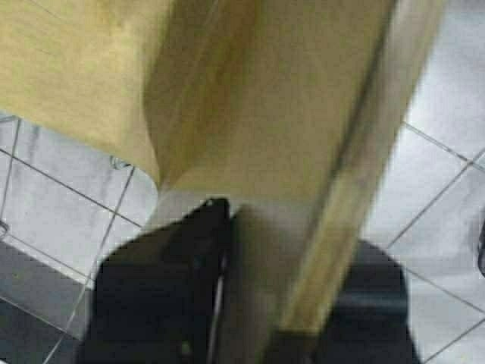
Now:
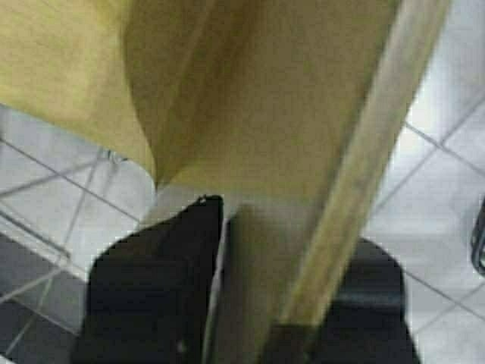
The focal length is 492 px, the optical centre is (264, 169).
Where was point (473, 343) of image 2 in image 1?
[419, 295]
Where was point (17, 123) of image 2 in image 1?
out of view
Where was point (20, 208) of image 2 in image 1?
out of view
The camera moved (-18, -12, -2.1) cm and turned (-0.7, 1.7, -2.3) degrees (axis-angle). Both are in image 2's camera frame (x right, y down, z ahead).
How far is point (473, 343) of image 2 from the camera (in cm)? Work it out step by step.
In image 1: (419, 295)
Lens distortion: small
Without the rotation = (419, 295) rotated by (0.7, -1.7, 2.3) degrees = (398, 293)
Parallax in x = 398 - 473 = -75 px
Pixels from centre = 398 - 264 = 134 px
Depth = (focal length · move right - pixels from centre · move ahead) / parallax = (492 · (-18) - 134 · (-2.1)) / (-75) = (-8856 - (-281.4)) / (-75) = -8574.6 / (-75) = 114.3 cm
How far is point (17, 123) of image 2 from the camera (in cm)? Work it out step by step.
In image 1: out of view, so can't triangulate
Depth ≈ 102.4 cm
